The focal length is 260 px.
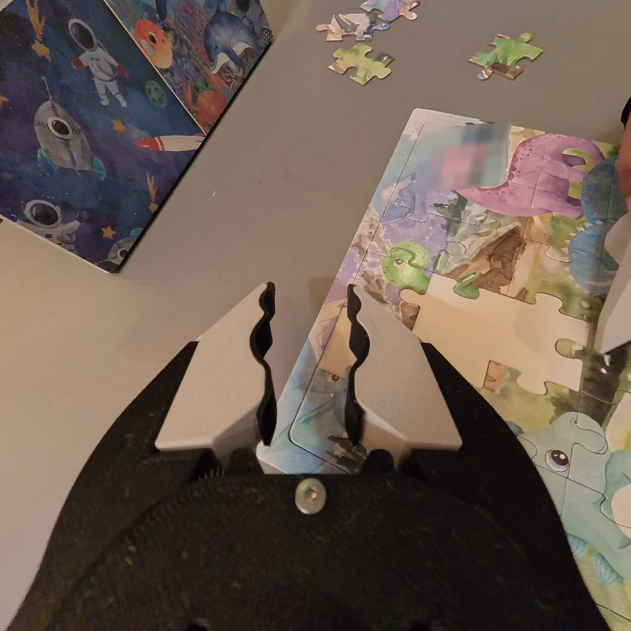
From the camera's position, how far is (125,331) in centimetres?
18.9

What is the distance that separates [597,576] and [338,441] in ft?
0.429

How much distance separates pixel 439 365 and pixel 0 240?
35.2 cm

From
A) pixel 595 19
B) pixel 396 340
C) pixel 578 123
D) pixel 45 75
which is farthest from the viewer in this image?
pixel 595 19

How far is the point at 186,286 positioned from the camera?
0.196 meters

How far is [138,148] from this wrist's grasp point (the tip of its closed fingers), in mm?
181

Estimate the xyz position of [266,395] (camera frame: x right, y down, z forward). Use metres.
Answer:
(-0.014, 0.023, 0.074)

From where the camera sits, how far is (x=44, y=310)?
20.1 cm

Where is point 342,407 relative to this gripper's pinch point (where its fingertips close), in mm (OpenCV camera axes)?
(16, 69, 6)

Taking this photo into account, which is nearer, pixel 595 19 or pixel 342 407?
pixel 342 407

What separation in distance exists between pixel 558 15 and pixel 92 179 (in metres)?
0.437

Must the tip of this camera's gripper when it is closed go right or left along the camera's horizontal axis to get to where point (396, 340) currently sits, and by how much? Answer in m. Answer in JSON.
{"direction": "right", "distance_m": 0.029}

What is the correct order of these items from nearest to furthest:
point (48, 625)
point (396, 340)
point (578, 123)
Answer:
1. point (48, 625)
2. point (396, 340)
3. point (578, 123)

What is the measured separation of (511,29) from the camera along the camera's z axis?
25.3 cm

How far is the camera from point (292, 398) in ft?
0.535

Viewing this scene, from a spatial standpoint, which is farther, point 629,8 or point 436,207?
point 629,8

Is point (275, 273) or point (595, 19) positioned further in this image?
point (595, 19)

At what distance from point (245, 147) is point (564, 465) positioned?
0.315m

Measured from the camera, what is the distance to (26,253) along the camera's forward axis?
22.1cm

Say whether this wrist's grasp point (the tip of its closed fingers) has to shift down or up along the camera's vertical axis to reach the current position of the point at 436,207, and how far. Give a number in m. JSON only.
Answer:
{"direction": "up", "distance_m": 0.067}

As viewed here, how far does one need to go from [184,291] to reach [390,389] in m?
0.172

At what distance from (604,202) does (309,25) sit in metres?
0.332

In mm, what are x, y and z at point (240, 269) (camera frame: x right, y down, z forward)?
(-56, -34, 197)

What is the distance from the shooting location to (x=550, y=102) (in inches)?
8.64

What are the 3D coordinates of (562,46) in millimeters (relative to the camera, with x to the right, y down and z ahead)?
(223, -243, 239)

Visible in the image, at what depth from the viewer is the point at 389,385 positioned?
78mm

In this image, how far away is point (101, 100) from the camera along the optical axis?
17.7 cm
